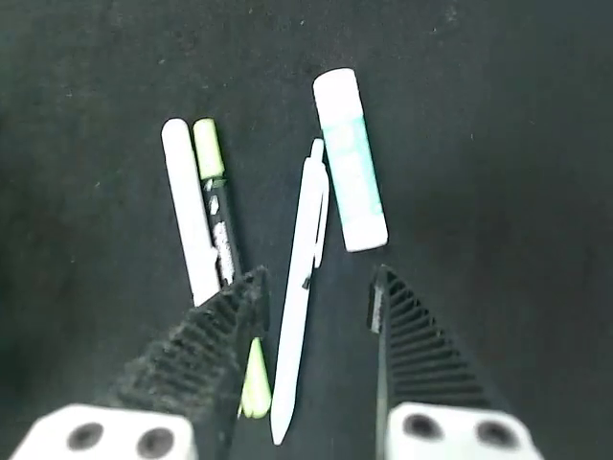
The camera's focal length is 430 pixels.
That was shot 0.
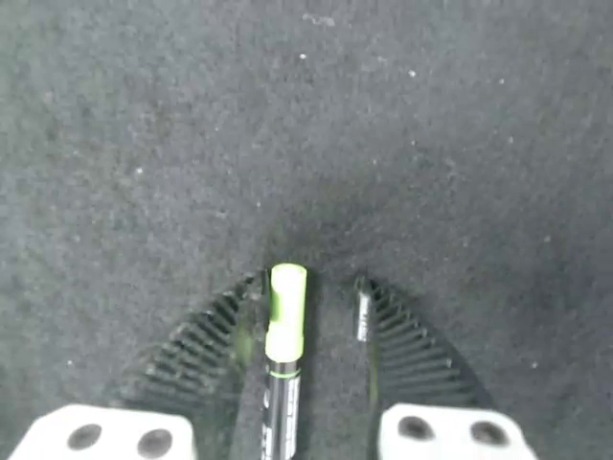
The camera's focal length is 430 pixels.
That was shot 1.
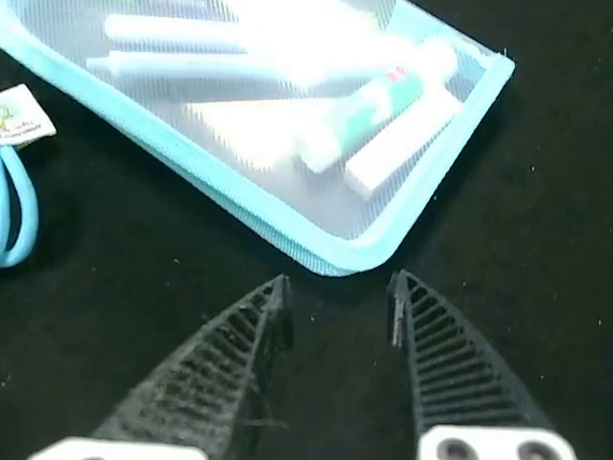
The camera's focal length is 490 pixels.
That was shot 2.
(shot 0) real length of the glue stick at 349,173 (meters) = 0.09
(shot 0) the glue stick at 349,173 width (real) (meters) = 0.02
